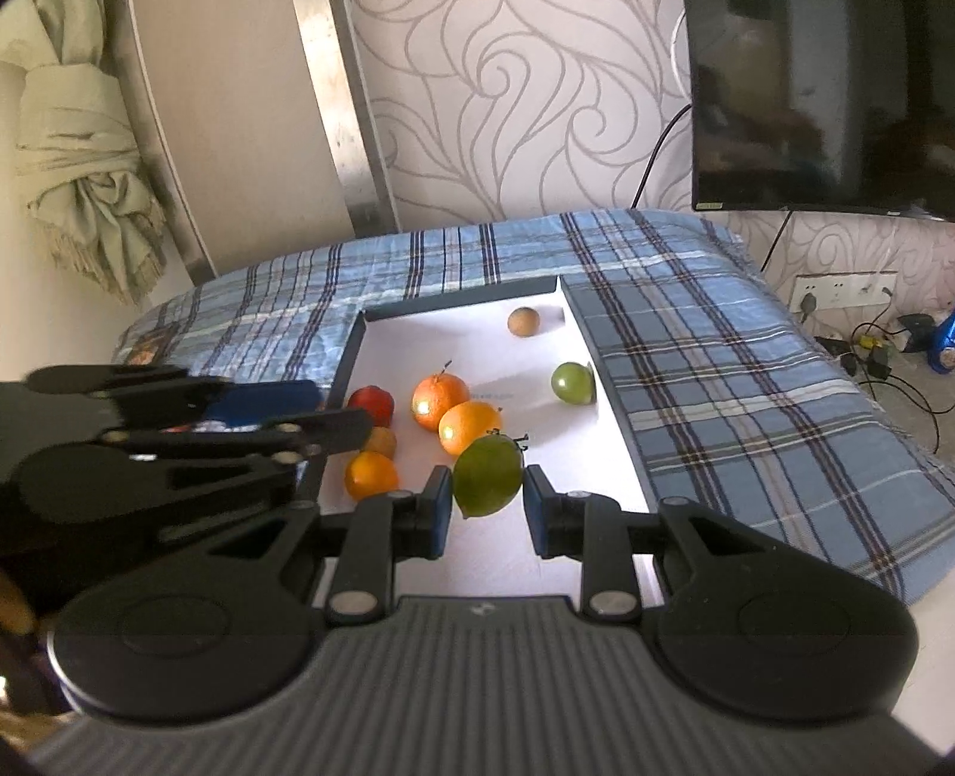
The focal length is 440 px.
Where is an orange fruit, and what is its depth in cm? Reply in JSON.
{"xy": [465, 421], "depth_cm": 25.5}
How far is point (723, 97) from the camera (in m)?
0.459
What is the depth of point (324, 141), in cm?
54.4
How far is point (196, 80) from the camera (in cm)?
45.5
